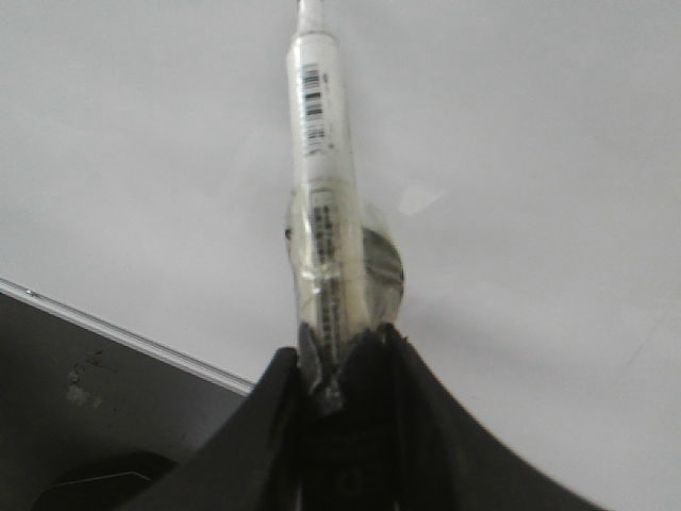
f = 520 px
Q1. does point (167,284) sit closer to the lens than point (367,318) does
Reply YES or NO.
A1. NO

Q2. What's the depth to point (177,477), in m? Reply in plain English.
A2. Point (177,477) is at a depth of 0.067 m.

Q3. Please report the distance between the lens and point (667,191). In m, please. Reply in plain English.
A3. Looking through the camera, point (667,191) is about 0.180 m away.

